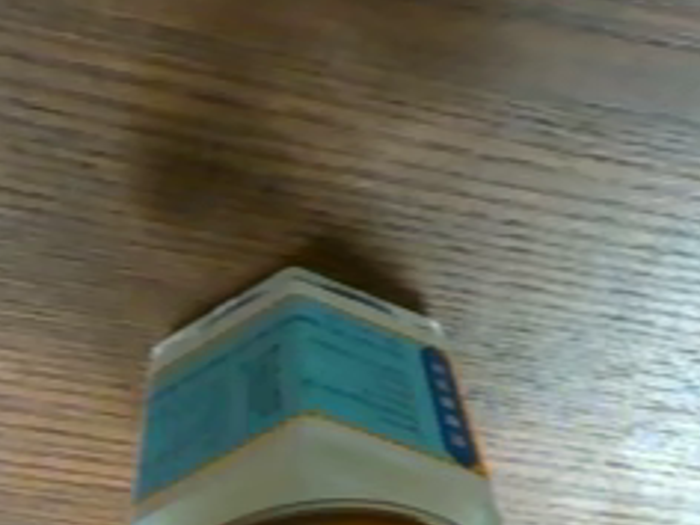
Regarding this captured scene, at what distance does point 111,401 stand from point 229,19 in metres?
0.06

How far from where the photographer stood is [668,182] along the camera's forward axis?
12.8 centimetres

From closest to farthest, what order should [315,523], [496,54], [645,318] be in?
[315,523] < [496,54] < [645,318]

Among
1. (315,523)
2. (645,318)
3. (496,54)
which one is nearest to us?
(315,523)

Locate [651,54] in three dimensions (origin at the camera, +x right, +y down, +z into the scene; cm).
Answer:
(3.8, -2.6, 11.9)

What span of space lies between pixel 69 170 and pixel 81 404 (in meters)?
0.04

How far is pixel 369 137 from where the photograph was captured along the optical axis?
4.74 inches

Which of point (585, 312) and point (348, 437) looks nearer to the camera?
point (348, 437)

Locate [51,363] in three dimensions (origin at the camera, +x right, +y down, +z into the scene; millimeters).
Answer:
(-41, 14, 133)

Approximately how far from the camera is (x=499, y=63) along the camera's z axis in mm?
118

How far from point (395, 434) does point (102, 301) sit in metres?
0.05

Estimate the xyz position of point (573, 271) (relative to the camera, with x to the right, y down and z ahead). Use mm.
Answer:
(31, 1, 134)

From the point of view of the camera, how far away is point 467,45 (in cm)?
11.6

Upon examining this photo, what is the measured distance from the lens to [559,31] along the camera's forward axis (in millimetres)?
117

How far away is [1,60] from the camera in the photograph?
0.11 meters

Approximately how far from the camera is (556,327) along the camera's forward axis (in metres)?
0.14

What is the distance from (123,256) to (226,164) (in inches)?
0.75

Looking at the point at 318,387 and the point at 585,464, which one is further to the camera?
the point at 585,464

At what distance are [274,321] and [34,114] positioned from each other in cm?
3.8

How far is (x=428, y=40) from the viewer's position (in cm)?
11.5

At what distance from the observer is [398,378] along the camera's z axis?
114 millimetres

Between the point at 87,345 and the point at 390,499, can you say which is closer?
the point at 390,499

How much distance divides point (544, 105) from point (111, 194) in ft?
0.18
